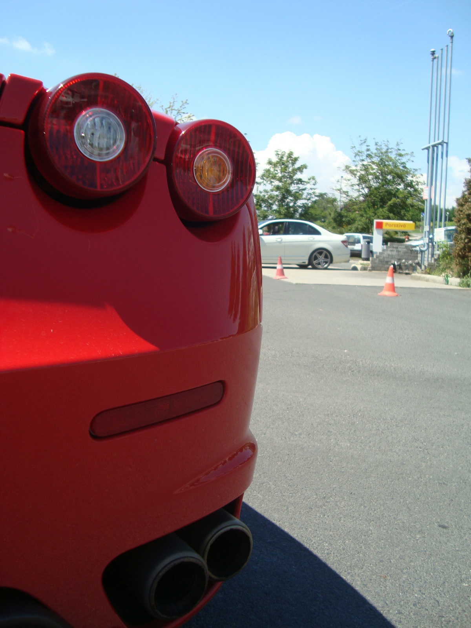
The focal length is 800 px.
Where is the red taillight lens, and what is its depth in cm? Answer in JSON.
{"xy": [92, 136], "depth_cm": 102.2}
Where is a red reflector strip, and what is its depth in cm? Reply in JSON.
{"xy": [155, 411], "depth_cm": 107.2}
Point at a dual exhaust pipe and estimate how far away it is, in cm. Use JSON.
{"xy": [185, 564], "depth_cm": 111.4}
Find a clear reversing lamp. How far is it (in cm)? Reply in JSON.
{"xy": [99, 134], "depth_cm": 102.6}
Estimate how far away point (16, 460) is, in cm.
95.4
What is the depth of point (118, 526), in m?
1.049
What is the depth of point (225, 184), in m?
1.153
